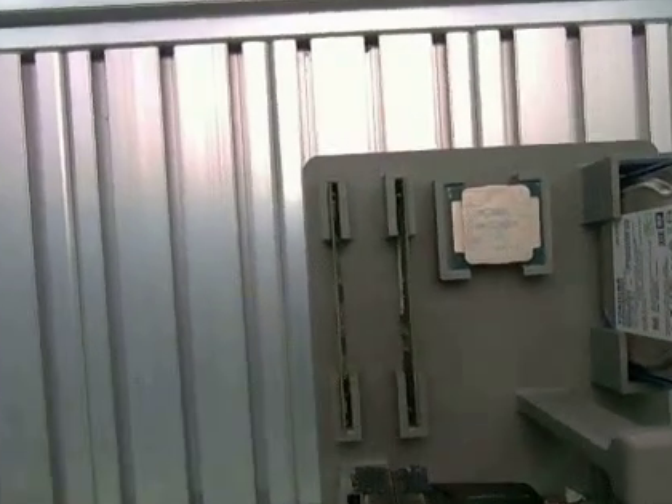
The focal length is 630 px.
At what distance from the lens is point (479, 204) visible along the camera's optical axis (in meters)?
0.350

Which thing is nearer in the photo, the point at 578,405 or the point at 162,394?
the point at 578,405

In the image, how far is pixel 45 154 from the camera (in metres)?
0.375

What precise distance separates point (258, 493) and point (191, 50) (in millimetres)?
263

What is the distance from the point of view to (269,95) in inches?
14.90

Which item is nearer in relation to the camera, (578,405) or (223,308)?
(578,405)

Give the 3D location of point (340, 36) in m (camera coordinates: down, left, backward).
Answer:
(-0.127, -0.003, -0.378)

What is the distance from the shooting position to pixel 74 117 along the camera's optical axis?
37.6 centimetres

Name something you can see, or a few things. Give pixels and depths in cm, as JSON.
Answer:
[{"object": "grey holder", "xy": [490, 383], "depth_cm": 35.8}, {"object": "twin stick", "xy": [341, 317], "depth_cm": 35.8}, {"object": "ram", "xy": [404, 308], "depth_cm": 34.9}, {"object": "processor chip", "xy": [493, 224], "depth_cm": 34.9}]

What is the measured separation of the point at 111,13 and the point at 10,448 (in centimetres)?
26.1

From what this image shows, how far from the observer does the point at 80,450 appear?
14.45 inches

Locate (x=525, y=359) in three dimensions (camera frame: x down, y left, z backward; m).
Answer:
(0.062, -0.110, -0.358)

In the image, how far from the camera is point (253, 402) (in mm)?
368

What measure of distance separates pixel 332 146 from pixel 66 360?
200 millimetres

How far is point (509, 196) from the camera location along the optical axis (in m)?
0.350

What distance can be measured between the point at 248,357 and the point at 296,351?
28 millimetres

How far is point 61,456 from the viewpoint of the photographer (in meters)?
0.367
